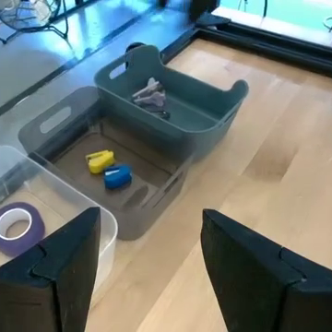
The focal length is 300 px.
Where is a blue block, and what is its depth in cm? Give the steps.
Location: (118, 177)
Endpoints: (103, 177), (132, 177)
Size in the image = 132 − 103 = 29 px
Actual size ≈ 4.0 cm
Distance = focal length × actual size / size in the image = 300 × 4.0 / 29 = 41.4 cm
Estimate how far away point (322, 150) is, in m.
0.44
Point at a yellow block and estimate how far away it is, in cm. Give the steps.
Location: (98, 162)
Endpoints: (87, 165), (115, 158)
Size in the image = √((115 − 87)² + (165 − 158)²) = 29 px
Actual size ≈ 4.1 cm
Distance = focal length × actual size / size in the image = 300 × 4.1 / 29 = 42.4 cm
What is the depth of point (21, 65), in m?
2.23
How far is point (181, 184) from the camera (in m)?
0.38
